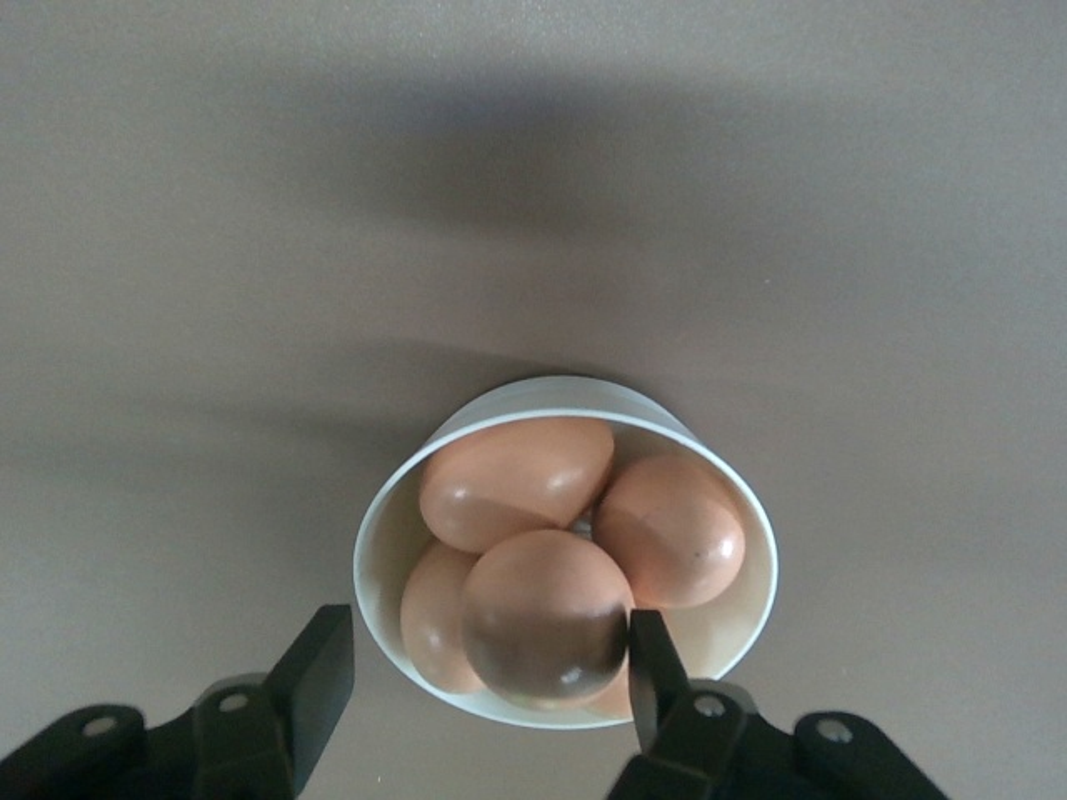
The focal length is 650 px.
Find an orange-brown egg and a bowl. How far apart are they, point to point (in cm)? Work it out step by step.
Orange-brown egg: at (546, 599), depth ≈ 14.4 cm
Bowl: at (717, 632), depth ≈ 19.5 cm
Difference in the image plane ≈ 5.9 cm
Depth difference = 19.5 − 14.4 = 5.1 cm
Straight-line distance = √(difference in the image plane² + depth difference²) = √(5.9² + 5.1²) = 7.8 cm
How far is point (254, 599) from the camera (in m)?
0.243
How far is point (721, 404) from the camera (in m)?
0.203
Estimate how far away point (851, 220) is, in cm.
17.7
